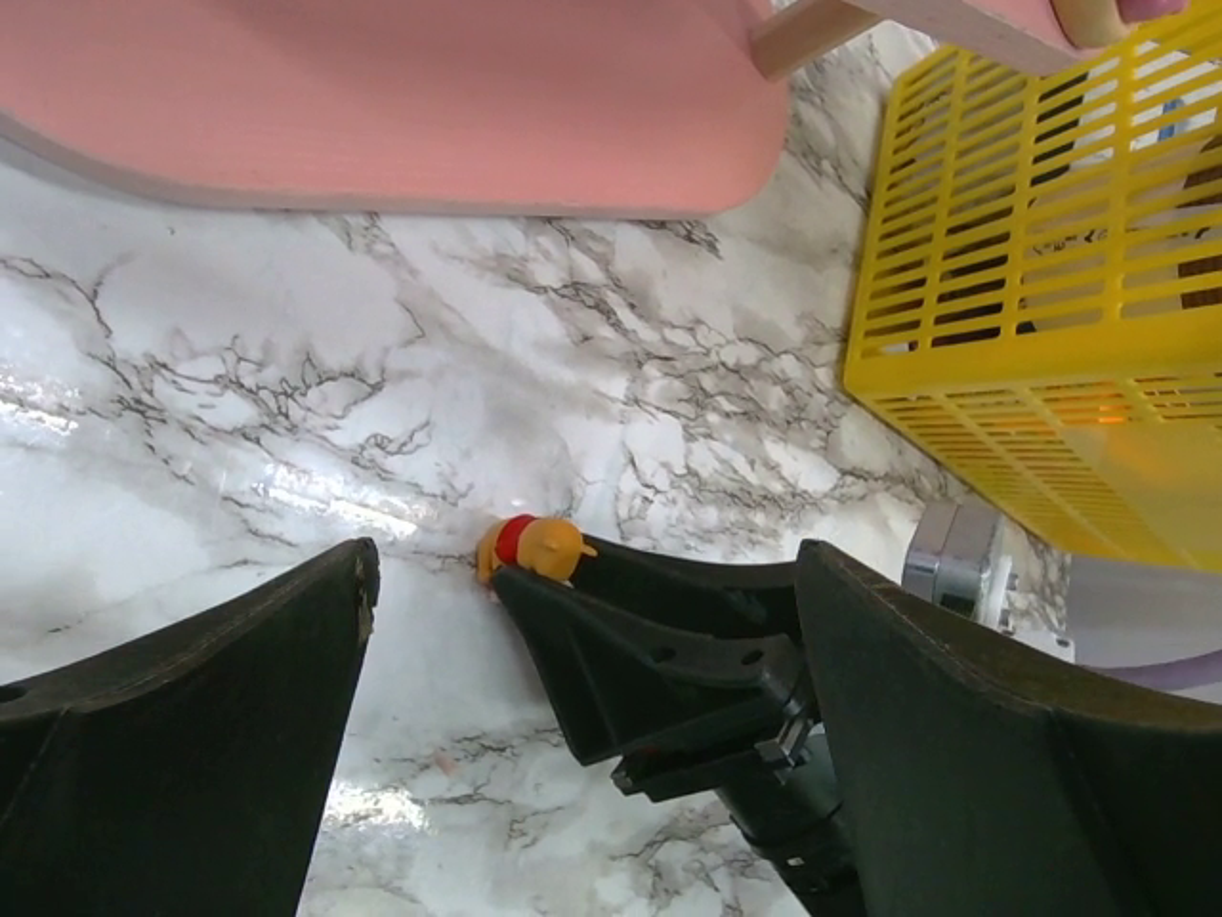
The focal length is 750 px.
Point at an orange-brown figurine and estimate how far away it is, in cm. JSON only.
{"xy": [545, 545], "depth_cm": 28.7}
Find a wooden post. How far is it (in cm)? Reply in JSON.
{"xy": [795, 37], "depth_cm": 38.4}
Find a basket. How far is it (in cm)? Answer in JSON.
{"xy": [1037, 339], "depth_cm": 37.6}
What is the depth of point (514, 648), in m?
0.321
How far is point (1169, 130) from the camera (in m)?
0.356
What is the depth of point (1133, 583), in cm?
71.5
